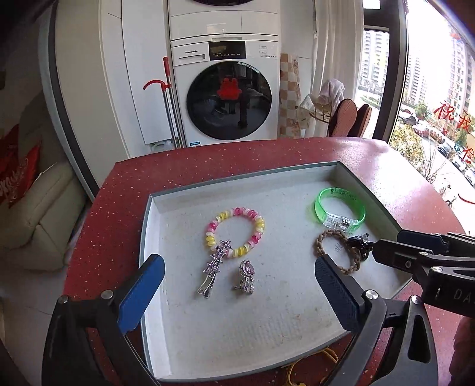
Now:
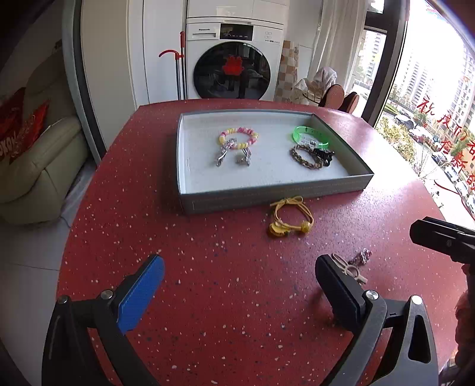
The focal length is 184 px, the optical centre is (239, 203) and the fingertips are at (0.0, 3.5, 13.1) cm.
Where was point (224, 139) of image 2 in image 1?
[213, 239]
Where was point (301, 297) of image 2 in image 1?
out of view
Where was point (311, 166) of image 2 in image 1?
[345, 272]
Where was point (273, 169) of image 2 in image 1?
[289, 295]
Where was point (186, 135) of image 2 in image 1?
[162, 225]
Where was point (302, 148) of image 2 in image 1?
[330, 236]
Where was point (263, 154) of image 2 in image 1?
[273, 263]
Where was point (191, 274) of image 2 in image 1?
out of view
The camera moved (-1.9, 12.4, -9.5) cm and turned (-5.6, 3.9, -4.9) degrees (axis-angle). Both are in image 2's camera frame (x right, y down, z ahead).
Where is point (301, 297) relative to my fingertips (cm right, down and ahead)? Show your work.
Same point in image 1: out of view, so can't triangulate
Depth by eye ~ 15.4 cm
Right of the camera ~ 6.0 cm
Down from the camera ~ 9.2 cm
From the fingertips = (right, down, depth) - fingertips = (6.0, 9.2, 15.4) - (0.0, 3.5, 13.1) = (6.0, 5.7, 2.3) cm
Between the fingers? no
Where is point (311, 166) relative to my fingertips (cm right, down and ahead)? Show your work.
Same point in image 1: (345, 272)
Lens distortion: too large to triangulate
Depth by eye ~ 27.0 cm
Right of the camera ~ 11.4 cm
Down from the camera ~ -5.8 cm
From the fingertips = (right, down, depth) - fingertips = (11.4, -5.8, 27.0) - (0.0, 3.5, 13.1) = (11.4, -9.3, 13.9) cm
Between the fingers? no
